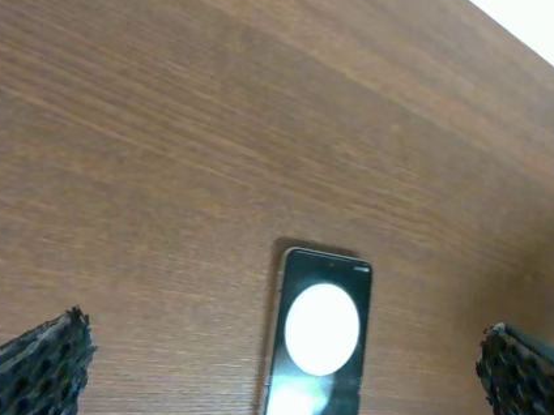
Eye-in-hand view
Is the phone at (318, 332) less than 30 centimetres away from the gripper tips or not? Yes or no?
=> yes
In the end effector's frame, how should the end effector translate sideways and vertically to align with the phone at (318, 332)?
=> 1.5 centimetres right, 12.5 centimetres down
